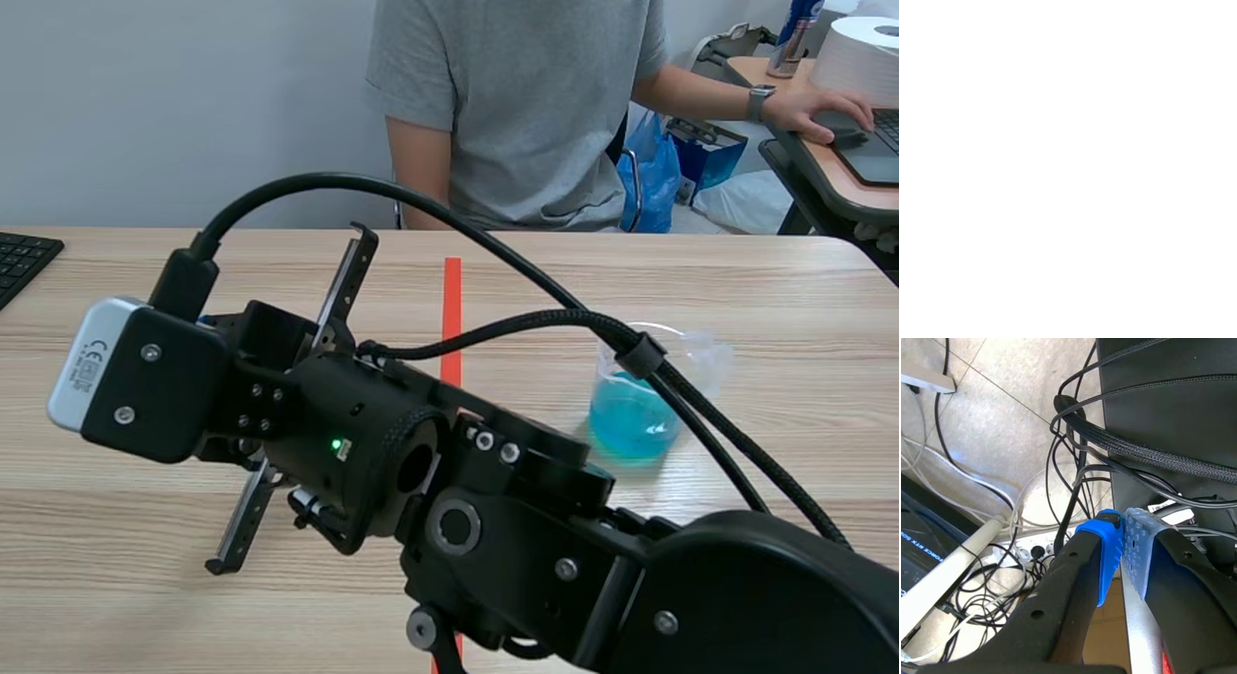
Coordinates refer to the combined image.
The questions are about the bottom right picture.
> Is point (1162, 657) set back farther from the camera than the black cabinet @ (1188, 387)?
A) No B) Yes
B)
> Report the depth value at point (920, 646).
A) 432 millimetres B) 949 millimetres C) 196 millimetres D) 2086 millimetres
B)
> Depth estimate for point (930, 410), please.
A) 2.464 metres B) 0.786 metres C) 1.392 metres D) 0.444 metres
B)
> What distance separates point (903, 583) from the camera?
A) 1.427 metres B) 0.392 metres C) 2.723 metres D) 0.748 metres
D)
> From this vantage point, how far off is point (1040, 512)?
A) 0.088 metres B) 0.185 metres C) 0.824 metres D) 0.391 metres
C)
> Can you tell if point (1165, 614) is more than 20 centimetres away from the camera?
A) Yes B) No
B)
